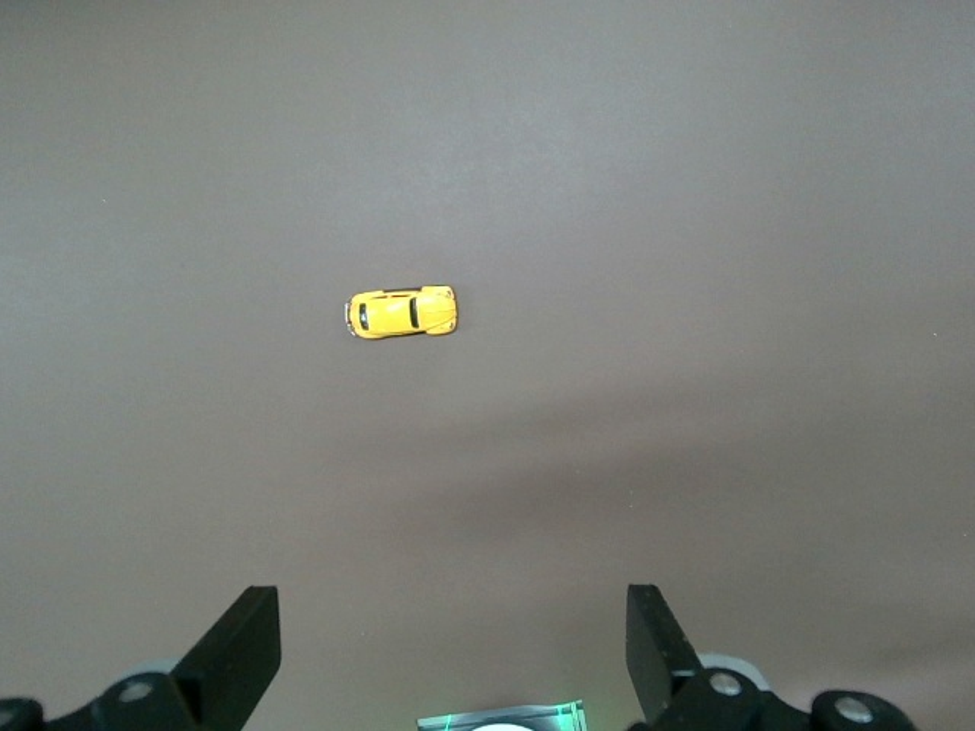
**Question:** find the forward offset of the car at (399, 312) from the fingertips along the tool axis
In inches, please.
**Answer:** Approx. 16.1 in

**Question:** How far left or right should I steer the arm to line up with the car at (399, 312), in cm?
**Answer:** Left by 7.8 cm

